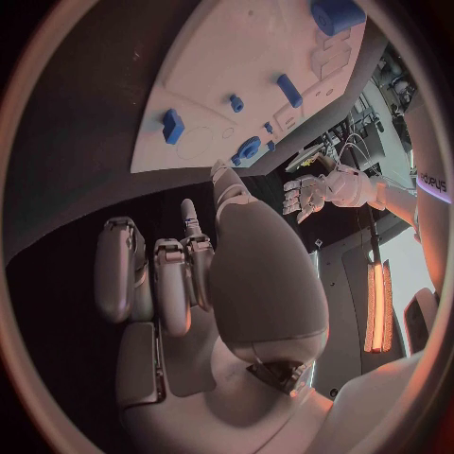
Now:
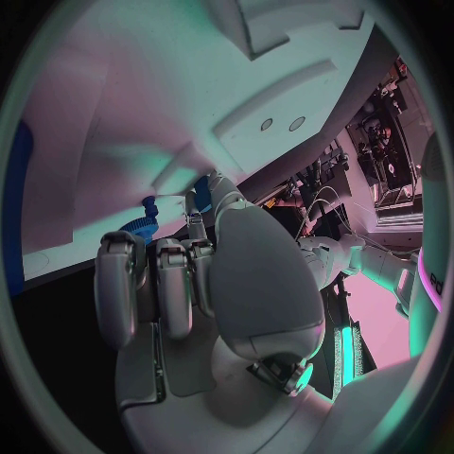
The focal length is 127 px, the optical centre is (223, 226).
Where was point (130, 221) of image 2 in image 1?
[252, 136]
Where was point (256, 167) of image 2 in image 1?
[309, 116]
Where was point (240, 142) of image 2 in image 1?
[307, 101]
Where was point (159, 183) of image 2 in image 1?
[278, 114]
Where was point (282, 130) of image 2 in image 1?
[322, 96]
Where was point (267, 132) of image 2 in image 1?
[317, 97]
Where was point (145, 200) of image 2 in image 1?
[267, 122]
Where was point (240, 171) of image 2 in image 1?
[301, 117]
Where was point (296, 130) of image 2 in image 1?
[329, 95]
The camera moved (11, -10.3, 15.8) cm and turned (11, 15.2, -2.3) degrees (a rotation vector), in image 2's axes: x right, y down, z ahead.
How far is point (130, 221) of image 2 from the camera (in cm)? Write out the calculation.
In image 1: (252, 136)
Lens distortion: too large to triangulate
Estimated depth ≈ 13.0 cm
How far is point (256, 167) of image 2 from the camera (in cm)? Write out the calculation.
In image 1: (309, 116)
Lens distortion: too large to triangulate
Estimated depth ≈ 19.0 cm
